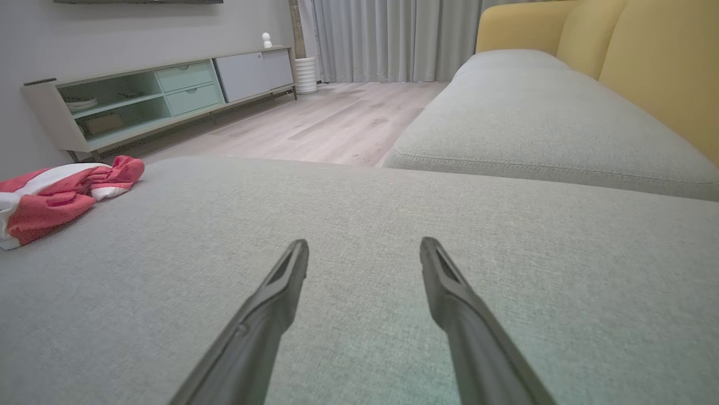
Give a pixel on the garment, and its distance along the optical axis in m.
(59, 194), 0.326 m
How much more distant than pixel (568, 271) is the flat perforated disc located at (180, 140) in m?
no flat perforated disc visible
